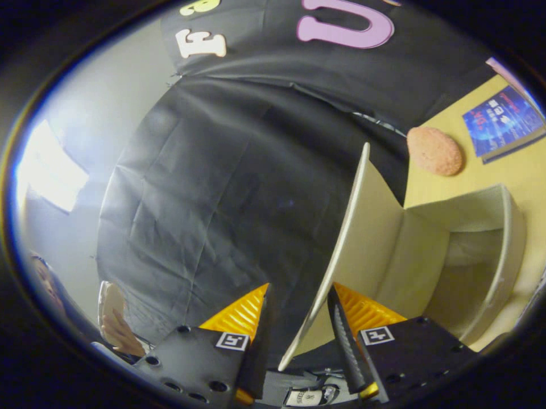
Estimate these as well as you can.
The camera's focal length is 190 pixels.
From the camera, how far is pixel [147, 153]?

Approximately 0.704m.

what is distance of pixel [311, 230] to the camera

Approximately 0.641m.

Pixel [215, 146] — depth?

Approximately 0.695m.

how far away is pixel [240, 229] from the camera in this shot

Approximately 0.640m.

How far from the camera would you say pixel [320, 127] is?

Approximately 0.679m.

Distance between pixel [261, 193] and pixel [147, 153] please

Approximately 0.612m.

